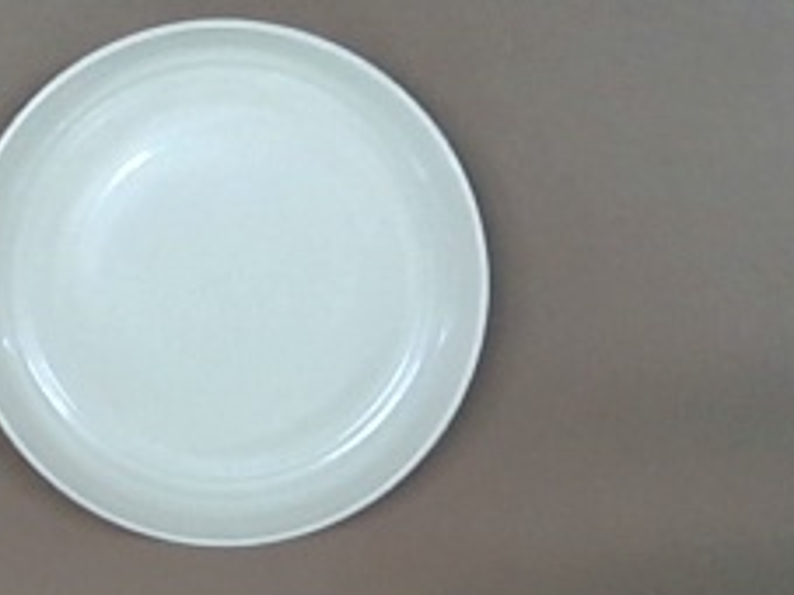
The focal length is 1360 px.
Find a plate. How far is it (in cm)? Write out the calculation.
Location: (218, 243)
Edge pixels: (223, 22), (223, 544)
Apparent size = 544 - 22 = 522 px
Physical size: about 19.8 cm
Distance = focal length * physical size / apparent size = 1360 * 19.8 / 522 = 51.6 cm
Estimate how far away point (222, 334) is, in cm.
53.0
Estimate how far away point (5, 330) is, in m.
0.52
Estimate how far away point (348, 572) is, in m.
0.55
